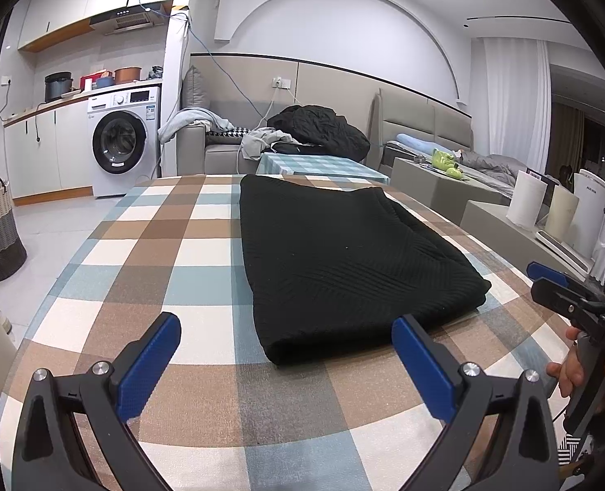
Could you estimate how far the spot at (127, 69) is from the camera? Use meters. 1.466 m.
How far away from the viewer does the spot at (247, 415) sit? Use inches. 5.6 in.
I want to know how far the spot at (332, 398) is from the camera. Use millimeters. 164 mm.
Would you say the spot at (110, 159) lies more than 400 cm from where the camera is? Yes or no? No.
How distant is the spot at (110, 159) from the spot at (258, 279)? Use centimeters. 229.2 cm.
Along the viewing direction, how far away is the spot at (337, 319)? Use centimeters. 21.8 cm.
